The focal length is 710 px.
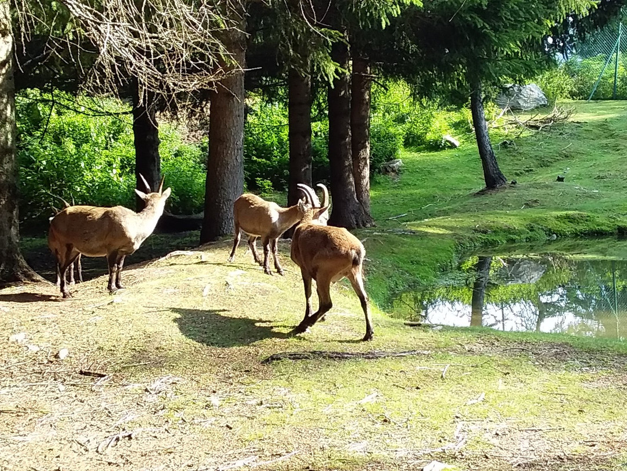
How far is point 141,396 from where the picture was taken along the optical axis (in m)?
5.19

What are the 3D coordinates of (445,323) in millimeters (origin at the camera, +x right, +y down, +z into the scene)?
(1742, 1160, 9399)

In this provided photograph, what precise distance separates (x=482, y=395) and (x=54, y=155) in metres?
16.8

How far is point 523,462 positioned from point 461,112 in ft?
88.5

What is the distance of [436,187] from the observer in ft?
74.8

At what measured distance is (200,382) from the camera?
546 cm

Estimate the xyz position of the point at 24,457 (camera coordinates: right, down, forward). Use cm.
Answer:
(-172, 132, 423)

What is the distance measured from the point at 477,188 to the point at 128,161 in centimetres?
1105

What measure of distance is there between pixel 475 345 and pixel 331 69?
5.66 metres

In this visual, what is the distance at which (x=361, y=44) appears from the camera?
488 inches

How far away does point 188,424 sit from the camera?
185 inches

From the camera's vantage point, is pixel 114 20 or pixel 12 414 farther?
pixel 114 20

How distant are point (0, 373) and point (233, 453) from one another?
8.37 feet

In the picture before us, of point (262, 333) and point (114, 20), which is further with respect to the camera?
point (114, 20)

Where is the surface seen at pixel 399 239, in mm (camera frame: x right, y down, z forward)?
(1594, 70, 13133)

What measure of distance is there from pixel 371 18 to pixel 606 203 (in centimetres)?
966

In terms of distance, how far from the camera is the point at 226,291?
26.8 ft

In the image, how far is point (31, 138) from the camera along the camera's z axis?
1979 cm

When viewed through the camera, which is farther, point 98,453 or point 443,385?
point 443,385

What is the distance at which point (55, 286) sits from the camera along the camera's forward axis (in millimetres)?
8733

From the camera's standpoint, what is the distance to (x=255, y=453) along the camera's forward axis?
421cm

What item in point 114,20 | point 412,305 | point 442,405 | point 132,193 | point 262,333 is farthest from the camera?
point 132,193

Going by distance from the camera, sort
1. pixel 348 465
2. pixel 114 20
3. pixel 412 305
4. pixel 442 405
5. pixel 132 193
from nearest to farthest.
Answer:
pixel 348 465 → pixel 442 405 → pixel 114 20 → pixel 412 305 → pixel 132 193
